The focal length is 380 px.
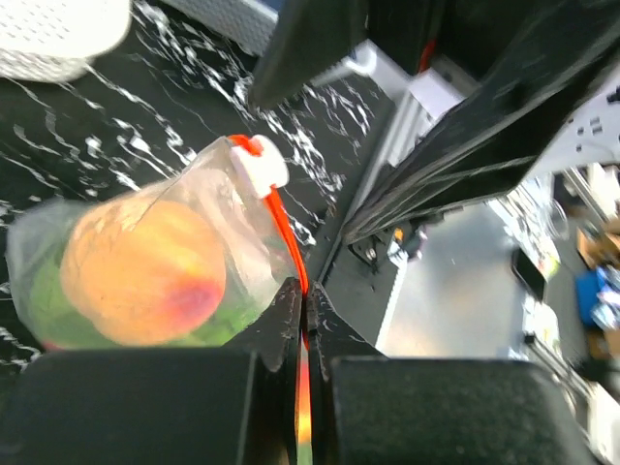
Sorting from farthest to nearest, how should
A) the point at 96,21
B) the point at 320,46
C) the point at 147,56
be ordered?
1. the point at 147,56
2. the point at 96,21
3. the point at 320,46

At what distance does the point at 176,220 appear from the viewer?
0.157 metres

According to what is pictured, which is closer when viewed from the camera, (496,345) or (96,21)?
(96,21)

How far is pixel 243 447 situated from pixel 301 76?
0.191 metres

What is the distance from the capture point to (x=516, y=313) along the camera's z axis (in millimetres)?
822

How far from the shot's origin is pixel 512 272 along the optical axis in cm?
85.3

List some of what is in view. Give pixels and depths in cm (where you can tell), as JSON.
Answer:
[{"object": "white slider", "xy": [257, 167]}, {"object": "orange ball", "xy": [145, 271], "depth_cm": 15.8}]

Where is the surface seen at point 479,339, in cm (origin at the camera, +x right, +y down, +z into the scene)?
(32.1, 19.8, 71.9)

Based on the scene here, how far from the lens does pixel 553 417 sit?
32 millimetres

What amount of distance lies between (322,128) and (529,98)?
1.699 ft

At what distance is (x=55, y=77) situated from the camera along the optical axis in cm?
37.7

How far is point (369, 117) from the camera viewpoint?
692 millimetres

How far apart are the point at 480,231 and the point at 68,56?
775mm

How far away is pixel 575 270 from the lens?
10.529 feet

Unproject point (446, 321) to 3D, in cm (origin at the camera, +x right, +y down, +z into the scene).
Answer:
(24.1, 15.2, 67.4)

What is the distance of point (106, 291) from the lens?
16.6 cm

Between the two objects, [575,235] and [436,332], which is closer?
[436,332]

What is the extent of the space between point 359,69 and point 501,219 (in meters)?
0.549
